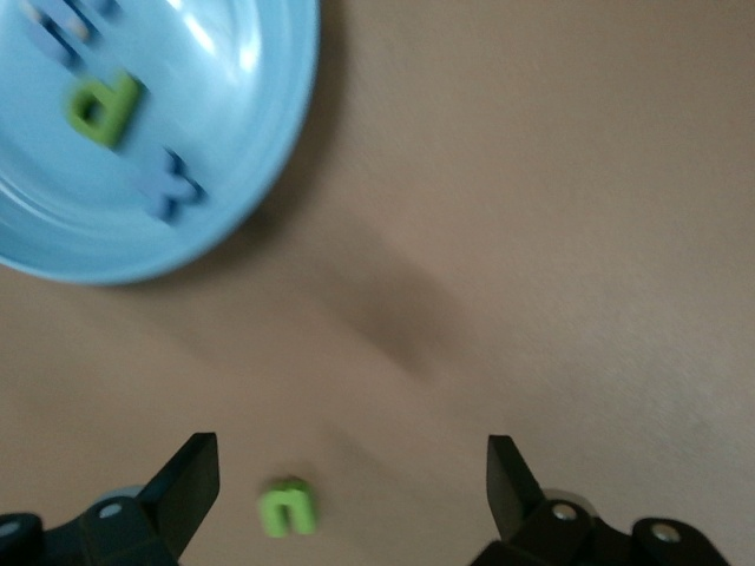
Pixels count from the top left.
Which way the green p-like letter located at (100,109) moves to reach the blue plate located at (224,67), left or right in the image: right.
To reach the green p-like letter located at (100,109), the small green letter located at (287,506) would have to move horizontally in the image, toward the left.
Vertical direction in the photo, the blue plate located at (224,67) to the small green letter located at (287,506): down.
